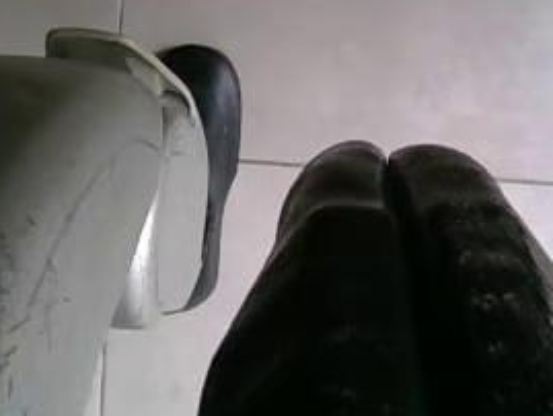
Can you tell how much farther the camera is from the surface at (x=424, y=120) than from the surface at (x=91, y=44)? I need it in centimetres. Format: JSON -> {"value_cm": 28.5}
Determine whether the surface at (x=371, y=221) or the surface at (x=48, y=272) is closer to the camera. Format: JSON -> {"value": "surface at (x=371, y=221)"}
At what distance from the camera does the surface at (x=62, y=231) appear? I need it in centimetres. Format: JSON -> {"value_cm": 14.8}
What's the spatial distance between the surface at (x=48, y=272) and the surface at (x=62, y=231)? I need it in centimetres. Format: JSON -> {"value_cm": 1.4}
